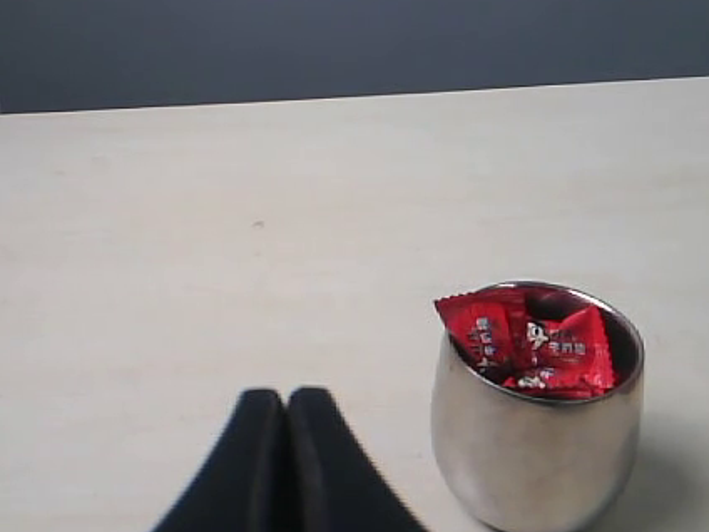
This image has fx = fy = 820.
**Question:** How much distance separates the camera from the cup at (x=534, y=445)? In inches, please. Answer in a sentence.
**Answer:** The distance from the camera to the cup at (x=534, y=445) is 11.7 inches.

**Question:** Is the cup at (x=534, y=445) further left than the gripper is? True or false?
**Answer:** False

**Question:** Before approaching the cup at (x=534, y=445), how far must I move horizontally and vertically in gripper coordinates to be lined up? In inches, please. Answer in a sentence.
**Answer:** The sideways and vertical offset from the gripper's axis to the cup at (x=534, y=445) is 3.6 inches to the right and 4.1 inches down.

